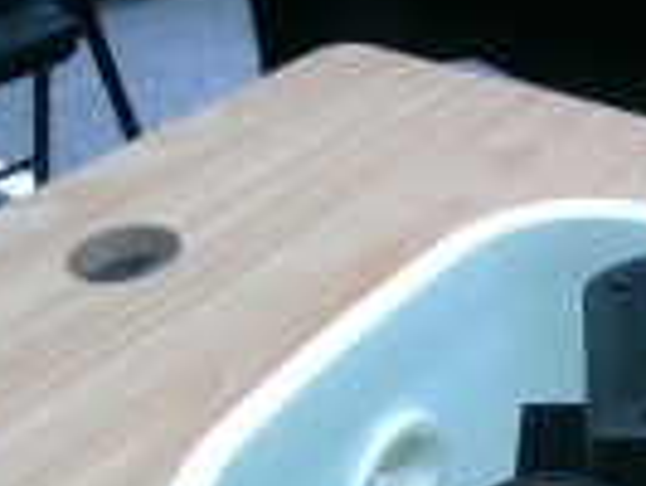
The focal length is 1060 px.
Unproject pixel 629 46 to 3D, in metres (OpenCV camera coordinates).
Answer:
(0.432, -0.283, 1.466)

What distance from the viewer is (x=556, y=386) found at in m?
0.219

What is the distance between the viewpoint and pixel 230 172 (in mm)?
573

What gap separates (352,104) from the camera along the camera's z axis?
0.631 meters

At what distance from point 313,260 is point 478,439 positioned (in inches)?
11.31

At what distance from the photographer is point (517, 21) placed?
1.567 meters

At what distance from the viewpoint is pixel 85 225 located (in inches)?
21.42

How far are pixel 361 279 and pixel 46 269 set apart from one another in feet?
0.469

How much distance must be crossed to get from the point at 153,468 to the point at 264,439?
0.235 metres

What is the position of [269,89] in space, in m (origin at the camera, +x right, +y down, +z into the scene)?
(-0.028, -0.090, 0.660)

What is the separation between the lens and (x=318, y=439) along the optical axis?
0.584 ft

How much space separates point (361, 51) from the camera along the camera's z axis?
695 millimetres

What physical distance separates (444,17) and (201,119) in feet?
3.520

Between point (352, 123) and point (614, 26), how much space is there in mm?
970

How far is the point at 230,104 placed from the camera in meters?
0.647

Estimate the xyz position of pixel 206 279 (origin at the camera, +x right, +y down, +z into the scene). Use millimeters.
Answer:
(-49, 17, 491)

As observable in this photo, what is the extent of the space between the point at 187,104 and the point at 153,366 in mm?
1723

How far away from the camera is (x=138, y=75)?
7.444ft
